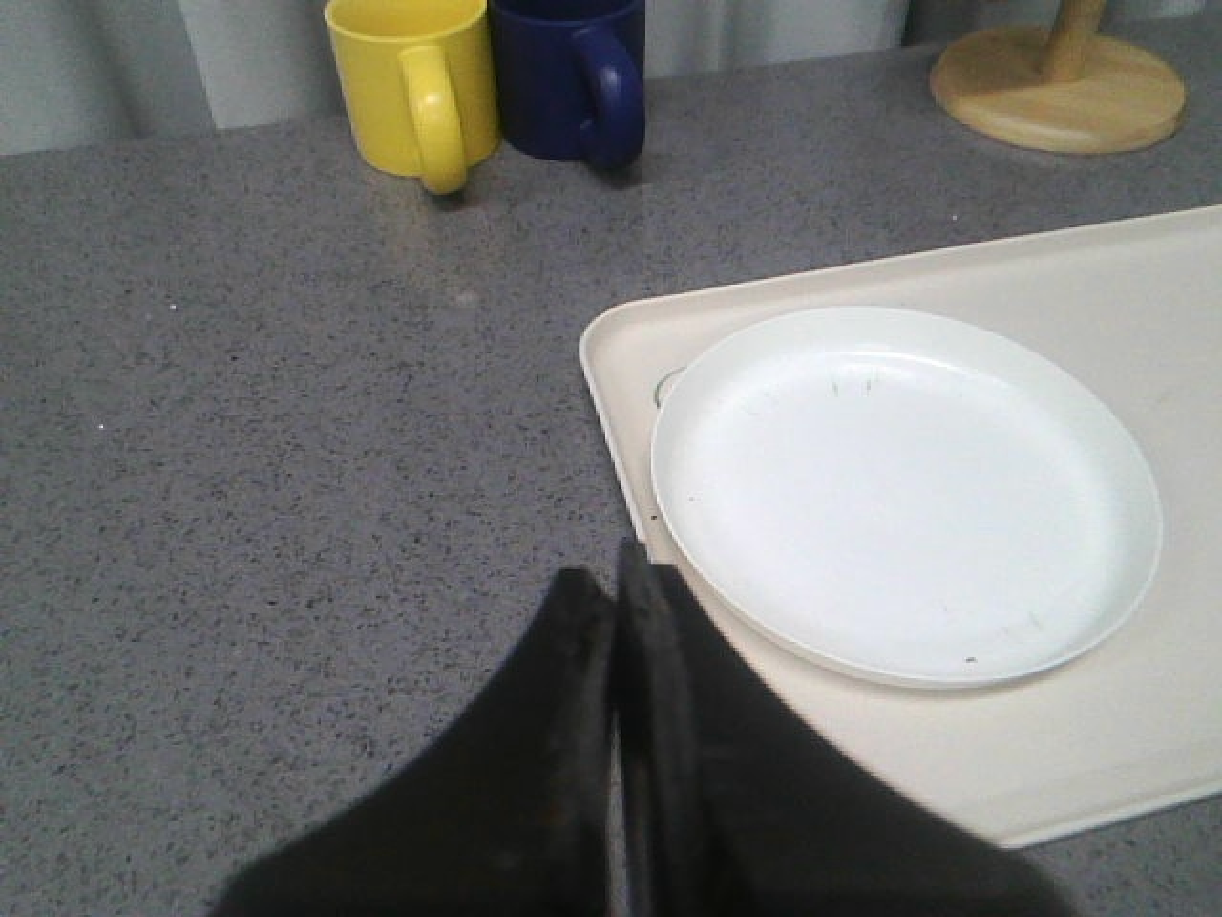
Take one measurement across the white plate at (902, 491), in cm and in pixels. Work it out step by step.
Actual size ≈ 18.2 cm
Opposite edges: (653, 435), (1155, 560)
Size in the image = √((1155 - 653)² + (560 - 435)²) = 517 px
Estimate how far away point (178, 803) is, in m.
0.289
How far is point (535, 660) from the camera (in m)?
0.095
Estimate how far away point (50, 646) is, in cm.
32.9
